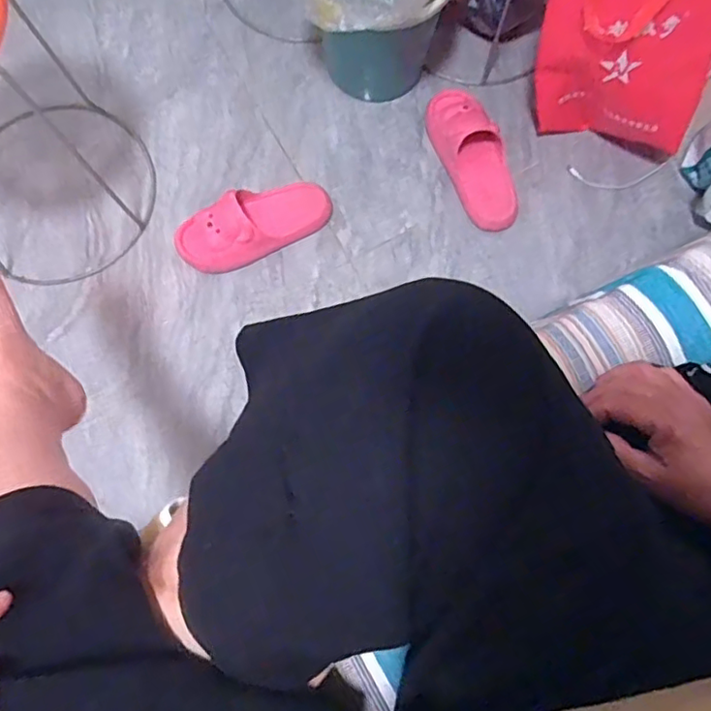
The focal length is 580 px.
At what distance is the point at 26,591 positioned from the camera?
0.308 metres

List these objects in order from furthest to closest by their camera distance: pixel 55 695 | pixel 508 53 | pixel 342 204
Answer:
pixel 508 53
pixel 342 204
pixel 55 695

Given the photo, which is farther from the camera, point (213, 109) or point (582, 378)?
point (213, 109)

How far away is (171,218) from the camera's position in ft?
3.494

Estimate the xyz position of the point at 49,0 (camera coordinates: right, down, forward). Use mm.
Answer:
(-645, -749, 1230)

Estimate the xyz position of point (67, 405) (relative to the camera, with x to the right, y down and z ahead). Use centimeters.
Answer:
(-29.5, 5.1, 59.7)

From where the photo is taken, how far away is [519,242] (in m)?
1.070

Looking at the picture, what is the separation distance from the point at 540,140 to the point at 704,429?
850mm

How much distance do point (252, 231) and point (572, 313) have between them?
2.088ft

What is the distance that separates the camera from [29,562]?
330 mm

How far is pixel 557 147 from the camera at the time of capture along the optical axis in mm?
1116

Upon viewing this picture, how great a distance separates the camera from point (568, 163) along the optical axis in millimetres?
1106

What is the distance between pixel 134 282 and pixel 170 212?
148 mm

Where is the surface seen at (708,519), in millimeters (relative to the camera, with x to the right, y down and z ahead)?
(240, 112, 397)

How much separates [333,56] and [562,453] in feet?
3.302

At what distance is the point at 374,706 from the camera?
42.8 centimetres

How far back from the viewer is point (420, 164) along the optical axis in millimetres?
1112

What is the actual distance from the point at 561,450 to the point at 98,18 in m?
1.334

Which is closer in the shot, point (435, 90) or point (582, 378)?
point (582, 378)

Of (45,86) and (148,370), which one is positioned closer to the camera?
(148,370)

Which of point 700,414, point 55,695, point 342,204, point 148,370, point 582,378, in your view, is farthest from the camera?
point 342,204

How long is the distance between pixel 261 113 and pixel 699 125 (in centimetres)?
83.2

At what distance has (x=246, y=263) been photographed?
102.1 centimetres
